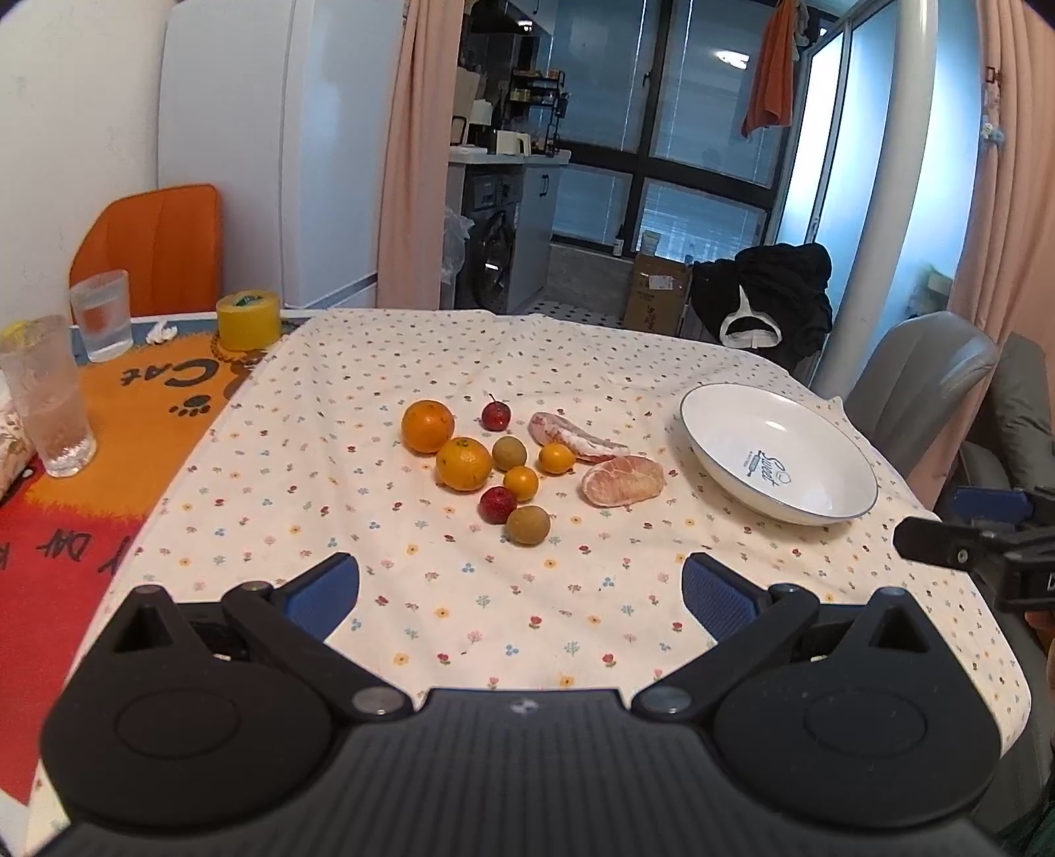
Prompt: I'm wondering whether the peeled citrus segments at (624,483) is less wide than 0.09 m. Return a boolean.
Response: True

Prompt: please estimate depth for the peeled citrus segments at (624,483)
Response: Close to 36.4 cm.

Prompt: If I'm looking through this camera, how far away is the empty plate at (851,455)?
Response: Somewhere near 41.4 cm.

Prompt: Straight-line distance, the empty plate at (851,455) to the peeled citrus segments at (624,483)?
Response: Close to 26.0 cm.

